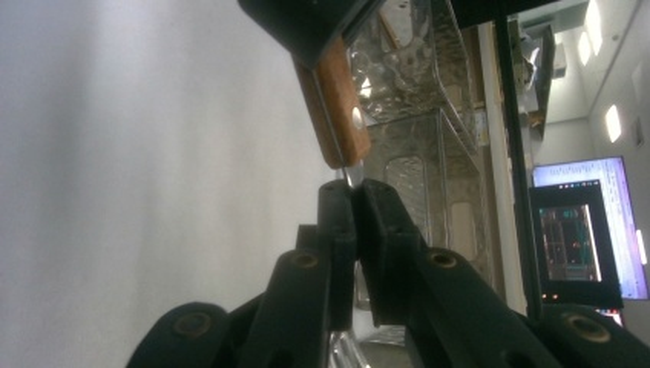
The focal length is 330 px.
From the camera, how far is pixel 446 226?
23.2cm

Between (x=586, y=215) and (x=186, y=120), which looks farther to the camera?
(x=586, y=215)

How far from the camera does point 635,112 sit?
3045mm

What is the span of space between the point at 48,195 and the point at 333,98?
9.1 centimetres

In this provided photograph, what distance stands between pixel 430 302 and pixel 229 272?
0.118 metres

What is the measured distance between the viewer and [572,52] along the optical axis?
353.9 centimetres

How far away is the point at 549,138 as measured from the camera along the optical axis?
12.181 feet

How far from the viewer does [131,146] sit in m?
0.123

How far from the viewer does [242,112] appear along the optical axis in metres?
0.178

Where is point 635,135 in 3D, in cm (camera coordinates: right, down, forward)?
(288.3, -44.9, 307.0)

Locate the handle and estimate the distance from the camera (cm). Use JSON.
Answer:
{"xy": [334, 108], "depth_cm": 8.5}

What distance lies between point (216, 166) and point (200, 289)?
0.056 metres

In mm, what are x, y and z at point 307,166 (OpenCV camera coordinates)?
(-12, -12, 227)

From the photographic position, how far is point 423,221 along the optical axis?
0.241m

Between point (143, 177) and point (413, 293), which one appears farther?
point (143, 177)

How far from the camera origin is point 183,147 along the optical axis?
0.469ft

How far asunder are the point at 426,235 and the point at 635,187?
4.024 m

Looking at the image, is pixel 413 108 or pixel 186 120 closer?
pixel 186 120
